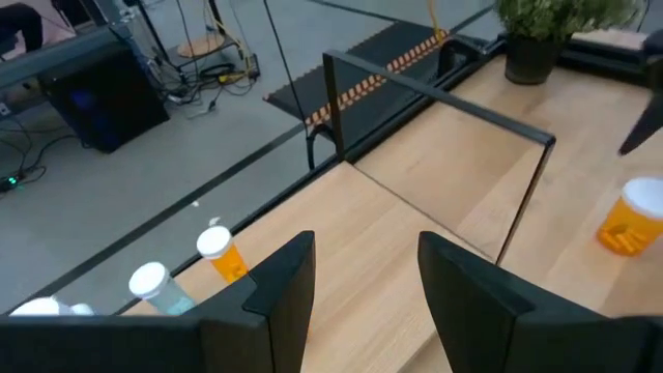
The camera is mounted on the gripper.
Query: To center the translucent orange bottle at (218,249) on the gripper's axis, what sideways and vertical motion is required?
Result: 98 mm to the left; 73 mm down
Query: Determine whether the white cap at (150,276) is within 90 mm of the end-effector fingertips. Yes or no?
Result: no
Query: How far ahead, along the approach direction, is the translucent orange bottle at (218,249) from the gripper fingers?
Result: 126 mm
